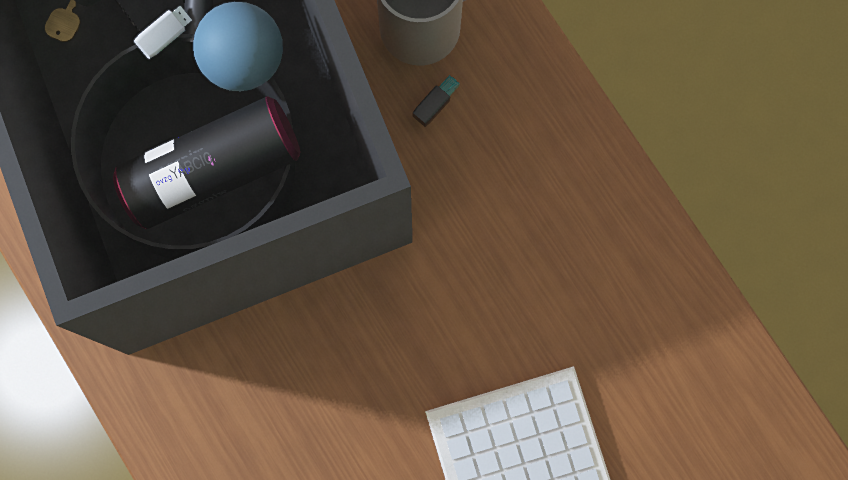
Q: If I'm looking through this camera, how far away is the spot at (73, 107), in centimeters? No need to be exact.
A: 113 cm
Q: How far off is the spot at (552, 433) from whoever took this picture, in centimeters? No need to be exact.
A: 106 cm
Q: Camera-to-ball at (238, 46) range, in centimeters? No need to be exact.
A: 94 cm
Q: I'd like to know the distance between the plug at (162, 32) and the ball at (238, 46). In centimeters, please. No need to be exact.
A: 9 cm
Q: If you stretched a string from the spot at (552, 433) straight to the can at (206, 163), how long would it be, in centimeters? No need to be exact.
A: 36 cm
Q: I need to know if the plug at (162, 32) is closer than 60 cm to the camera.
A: nope
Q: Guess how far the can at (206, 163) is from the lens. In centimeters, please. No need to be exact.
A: 95 cm
